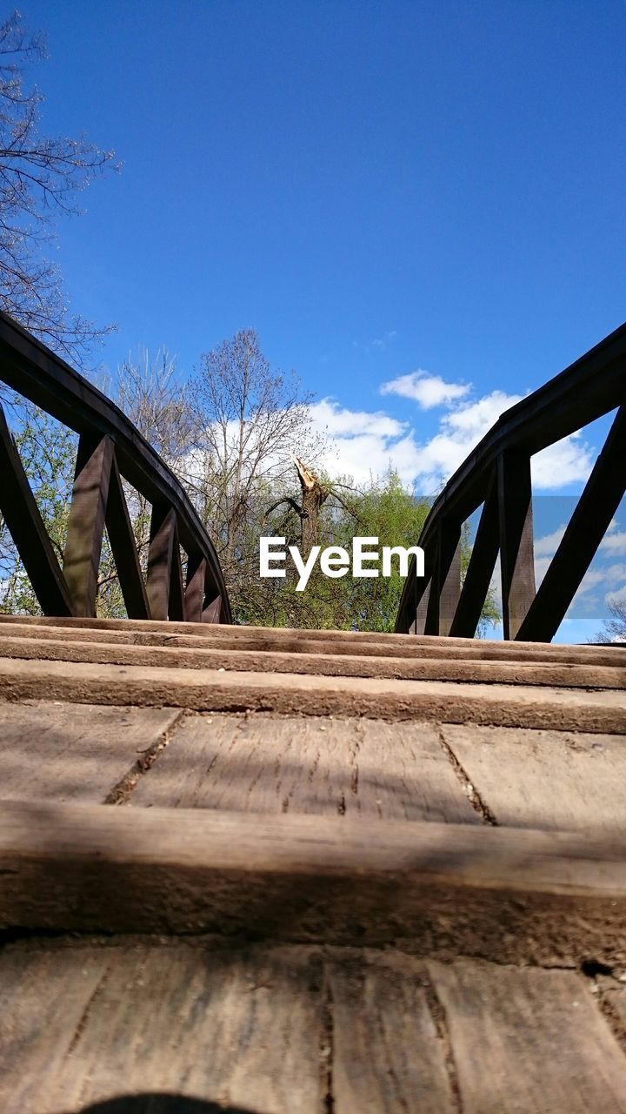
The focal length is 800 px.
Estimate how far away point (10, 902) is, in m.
1.380
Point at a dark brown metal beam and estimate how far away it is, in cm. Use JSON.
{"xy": [516, 538], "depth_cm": 407.9}
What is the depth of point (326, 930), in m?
1.373
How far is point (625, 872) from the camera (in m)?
1.372
